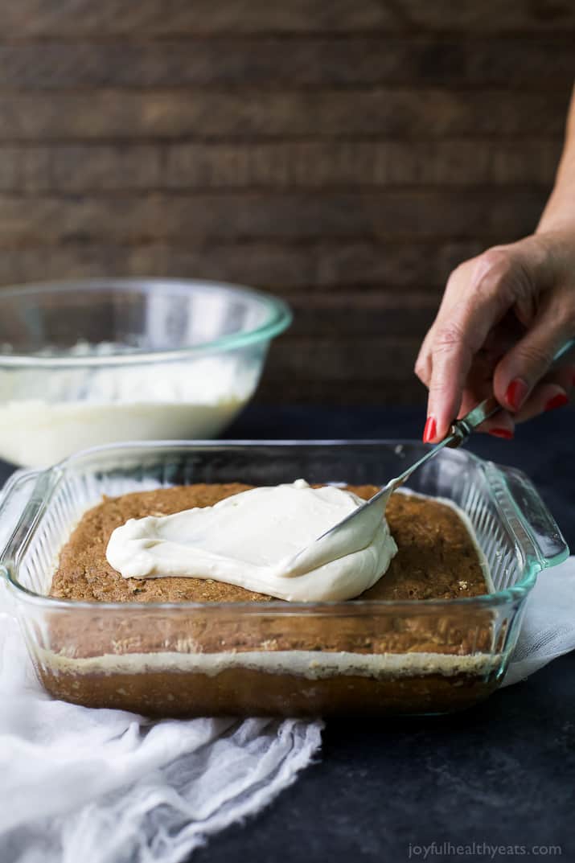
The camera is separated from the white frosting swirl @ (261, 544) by 65.9 centimetres.
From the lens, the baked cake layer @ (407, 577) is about 66.8 centimetres away.
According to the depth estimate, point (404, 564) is 67.8 centimetres from the camera.
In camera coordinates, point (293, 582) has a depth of 62.9 centimetres.
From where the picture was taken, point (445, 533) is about 71.5 centimetres away.
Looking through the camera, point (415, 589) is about 65.7 centimetres away.
